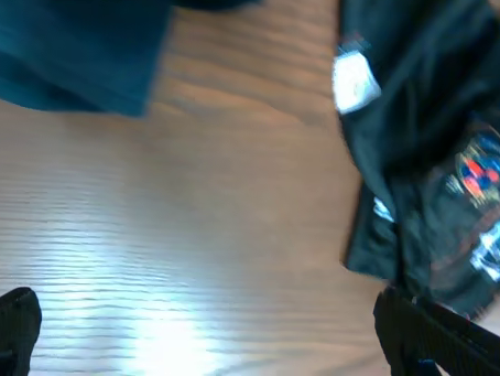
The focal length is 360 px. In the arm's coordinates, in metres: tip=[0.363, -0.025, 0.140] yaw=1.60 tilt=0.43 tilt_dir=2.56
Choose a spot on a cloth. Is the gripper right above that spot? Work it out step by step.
Cloth: at (47, 41)
Going straight down, the gripper lands at: (150, 204)
Offset right in the image ≈ -0.056 m
Offset up in the image ≈ 0.095 m
Image right, in the arm's axes = (cos(yaw), sin(yaw)) = (cos(1.60), sin(1.60)) = (-0.029, 1.000)
Image up, in the arm's axes = (-sin(yaw), cos(yaw)) = (-1.000, -0.029)
Move = offset right × image right + offset up × image up = -0.056 × (-0.029, 1.000) + 0.095 × (-1.000, -0.029) = (-0.093, -0.059) m
Goal = tip + move = (0.363, -0.025) + (-0.093, -0.059) = (0.270, -0.084) m
Length of the move = √((-0.093)² + (-0.059)²) = 0.110 m
Lined up (within 0.02 m)? 0.110 ≥ 0.02, so no
